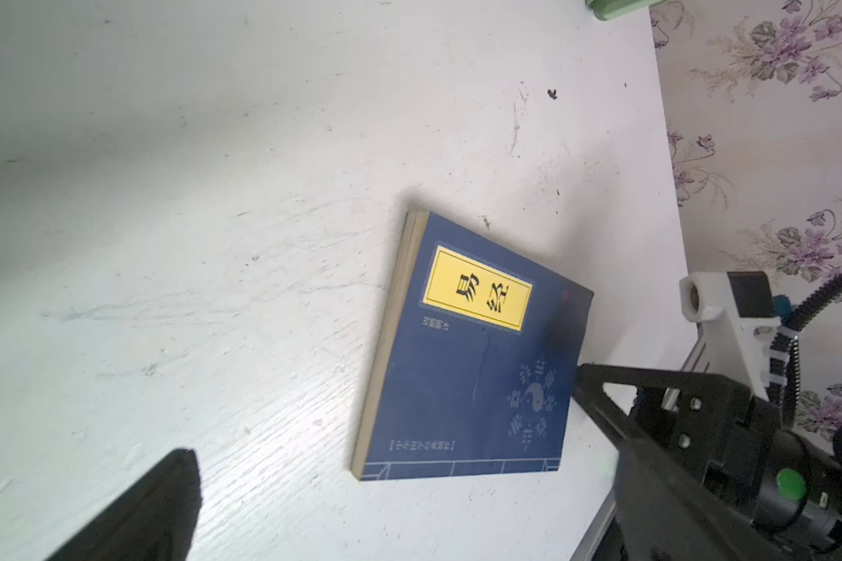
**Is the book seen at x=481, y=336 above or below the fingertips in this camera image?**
above

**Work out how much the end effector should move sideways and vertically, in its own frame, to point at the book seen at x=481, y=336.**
4.2 cm right and 8.8 cm down

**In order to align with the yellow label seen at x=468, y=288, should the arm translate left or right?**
right

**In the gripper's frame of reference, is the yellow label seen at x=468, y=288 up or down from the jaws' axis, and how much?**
6.0 cm down

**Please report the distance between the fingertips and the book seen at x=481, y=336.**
17.4 cm

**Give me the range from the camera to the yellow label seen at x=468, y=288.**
25.7 cm

